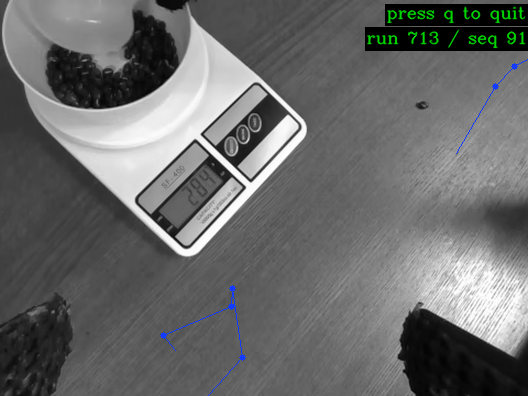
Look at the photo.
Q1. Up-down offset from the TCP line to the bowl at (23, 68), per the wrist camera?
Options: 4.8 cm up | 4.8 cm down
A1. 4.8 cm up

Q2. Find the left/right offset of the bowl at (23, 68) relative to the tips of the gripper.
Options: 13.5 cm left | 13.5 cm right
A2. 13.5 cm left

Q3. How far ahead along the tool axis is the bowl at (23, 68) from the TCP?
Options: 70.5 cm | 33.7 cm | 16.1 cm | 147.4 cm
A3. 16.1 cm

